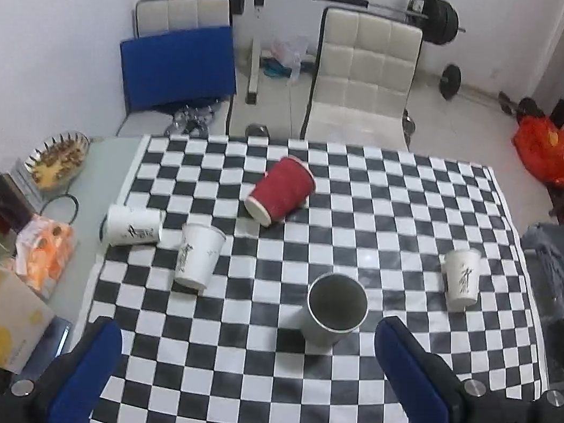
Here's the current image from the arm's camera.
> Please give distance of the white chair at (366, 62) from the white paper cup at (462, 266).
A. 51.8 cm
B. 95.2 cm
B.
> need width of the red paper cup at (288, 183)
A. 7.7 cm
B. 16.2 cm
A.
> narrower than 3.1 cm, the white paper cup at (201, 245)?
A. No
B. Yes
A.
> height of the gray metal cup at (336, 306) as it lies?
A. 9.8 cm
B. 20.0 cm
A.
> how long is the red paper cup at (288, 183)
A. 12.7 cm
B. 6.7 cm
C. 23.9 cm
A.
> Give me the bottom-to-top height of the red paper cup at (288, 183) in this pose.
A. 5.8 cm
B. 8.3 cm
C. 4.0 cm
B.
